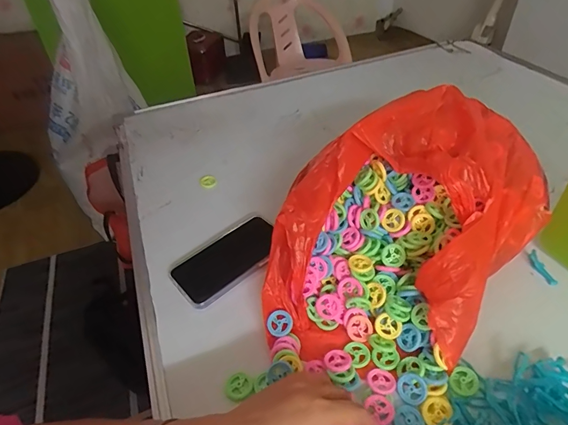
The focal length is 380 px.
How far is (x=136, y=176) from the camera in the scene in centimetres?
67.7

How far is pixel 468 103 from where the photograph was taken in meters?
0.510

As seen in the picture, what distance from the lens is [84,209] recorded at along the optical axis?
4.829 feet

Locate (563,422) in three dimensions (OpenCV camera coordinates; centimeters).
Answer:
(26.3, 19.7, 35.5)

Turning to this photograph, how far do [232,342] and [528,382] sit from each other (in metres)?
0.318

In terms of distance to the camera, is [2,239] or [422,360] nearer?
[422,360]

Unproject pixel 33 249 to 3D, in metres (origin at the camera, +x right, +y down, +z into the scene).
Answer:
(-0.927, 0.136, 1.403)

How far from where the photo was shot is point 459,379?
39.6 centimetres

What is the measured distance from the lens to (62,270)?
1259 millimetres

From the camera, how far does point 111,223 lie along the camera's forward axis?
3.509 feet

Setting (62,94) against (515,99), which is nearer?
(515,99)

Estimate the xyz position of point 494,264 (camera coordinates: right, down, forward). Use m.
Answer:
(0.255, 0.063, 0.459)

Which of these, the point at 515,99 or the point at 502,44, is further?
the point at 502,44

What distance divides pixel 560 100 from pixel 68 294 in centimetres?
154.6

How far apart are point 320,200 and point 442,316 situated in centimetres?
18.2

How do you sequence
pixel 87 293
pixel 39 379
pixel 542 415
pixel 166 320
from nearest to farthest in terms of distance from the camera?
pixel 542 415, pixel 166 320, pixel 39 379, pixel 87 293

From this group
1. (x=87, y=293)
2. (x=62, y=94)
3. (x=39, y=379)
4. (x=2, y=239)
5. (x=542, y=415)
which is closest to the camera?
(x=542, y=415)

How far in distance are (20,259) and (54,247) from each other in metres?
0.127

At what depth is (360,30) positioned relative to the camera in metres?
2.514

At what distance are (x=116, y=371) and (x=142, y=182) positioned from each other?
2.050 feet

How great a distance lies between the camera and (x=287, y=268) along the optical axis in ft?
1.502

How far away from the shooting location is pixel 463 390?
1.273 feet

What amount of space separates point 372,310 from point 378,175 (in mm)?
175
